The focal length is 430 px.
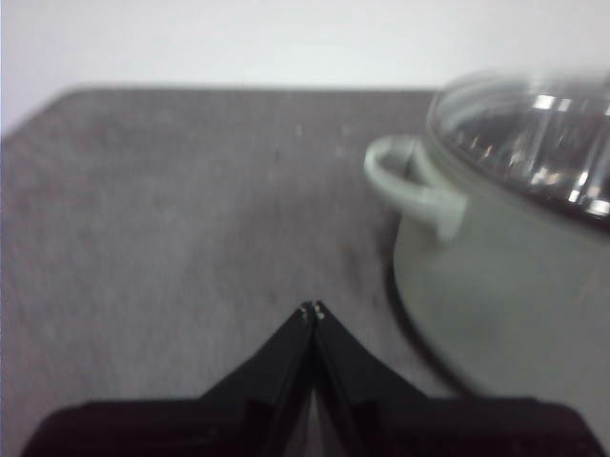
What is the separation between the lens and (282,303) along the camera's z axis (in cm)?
31.1

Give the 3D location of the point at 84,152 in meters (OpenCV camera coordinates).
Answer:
(-0.262, -0.088, 0.501)

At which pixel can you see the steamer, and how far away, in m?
[506,294], 0.193 m

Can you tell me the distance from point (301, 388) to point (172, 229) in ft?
0.990

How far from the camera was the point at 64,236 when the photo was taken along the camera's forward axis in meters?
0.367

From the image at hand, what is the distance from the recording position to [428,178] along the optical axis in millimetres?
222

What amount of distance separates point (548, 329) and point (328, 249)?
0.202m

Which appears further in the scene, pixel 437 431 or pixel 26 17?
pixel 26 17

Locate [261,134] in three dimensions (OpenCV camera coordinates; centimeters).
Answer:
(-6.6, -12.3, 56.4)

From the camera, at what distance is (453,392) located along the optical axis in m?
0.254

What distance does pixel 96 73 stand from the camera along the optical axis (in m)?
0.718

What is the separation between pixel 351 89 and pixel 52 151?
0.462 metres

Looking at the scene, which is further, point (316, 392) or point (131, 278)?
point (131, 278)

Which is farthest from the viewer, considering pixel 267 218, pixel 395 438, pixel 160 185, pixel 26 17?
pixel 26 17

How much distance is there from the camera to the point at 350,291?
32.3cm

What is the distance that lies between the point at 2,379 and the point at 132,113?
0.444m

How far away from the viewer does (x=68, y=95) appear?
2.224 feet

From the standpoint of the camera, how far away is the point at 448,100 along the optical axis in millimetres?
276
